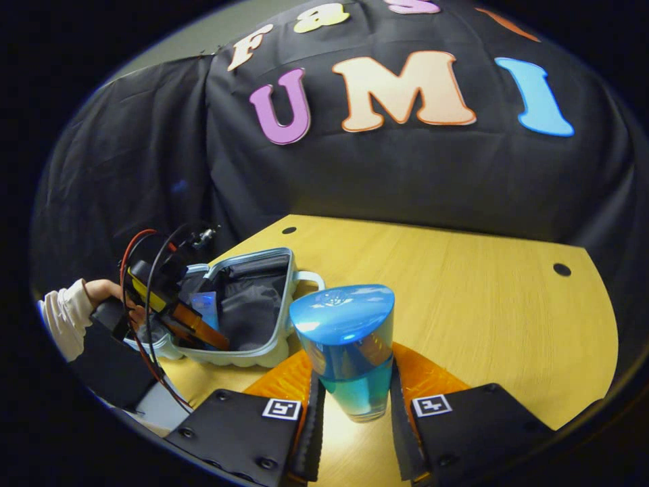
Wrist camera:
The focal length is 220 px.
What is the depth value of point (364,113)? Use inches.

approximately 20.0in

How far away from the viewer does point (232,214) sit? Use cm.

approximately 115.5cm

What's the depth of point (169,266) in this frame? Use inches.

approximately 9.9in

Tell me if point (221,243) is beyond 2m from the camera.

nope

